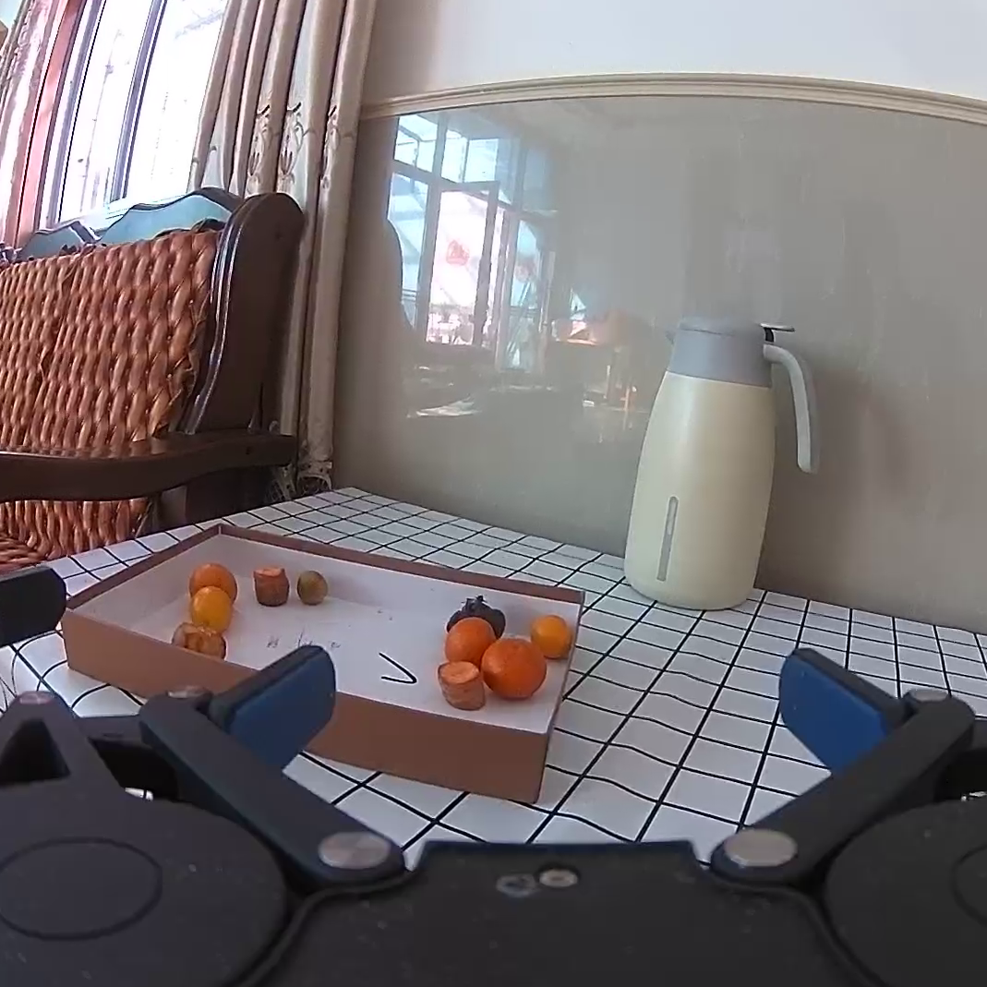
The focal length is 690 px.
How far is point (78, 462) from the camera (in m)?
0.586
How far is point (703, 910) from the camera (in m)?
0.049
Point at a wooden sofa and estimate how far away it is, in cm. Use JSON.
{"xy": [68, 379], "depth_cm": 92.3}
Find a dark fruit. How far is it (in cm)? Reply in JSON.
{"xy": [483, 612], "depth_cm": 50.6}
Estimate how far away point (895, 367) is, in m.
0.652
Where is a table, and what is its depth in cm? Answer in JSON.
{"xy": [705, 703], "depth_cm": 46.5}
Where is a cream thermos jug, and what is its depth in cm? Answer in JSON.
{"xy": [705, 464], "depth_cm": 61.2}
